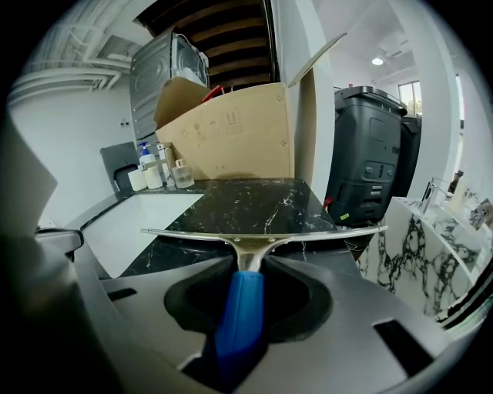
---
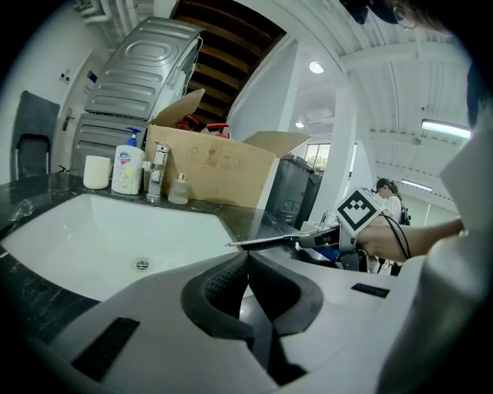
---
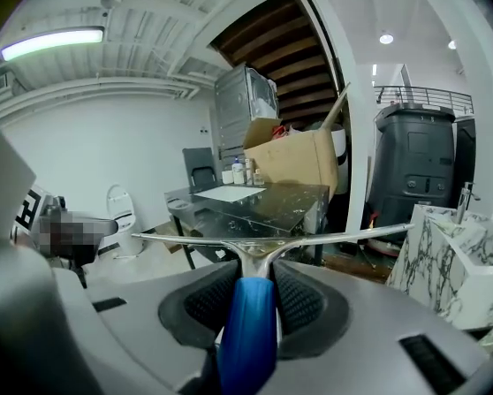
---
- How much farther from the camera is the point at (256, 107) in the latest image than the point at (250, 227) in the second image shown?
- 819 mm
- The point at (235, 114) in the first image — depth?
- around 294 mm
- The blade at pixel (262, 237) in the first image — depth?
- around 140 mm
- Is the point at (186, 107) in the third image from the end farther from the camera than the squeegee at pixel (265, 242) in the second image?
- yes
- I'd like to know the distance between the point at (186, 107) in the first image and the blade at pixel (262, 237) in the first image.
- around 727 mm
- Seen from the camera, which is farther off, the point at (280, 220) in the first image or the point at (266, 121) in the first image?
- the point at (266, 121) in the first image
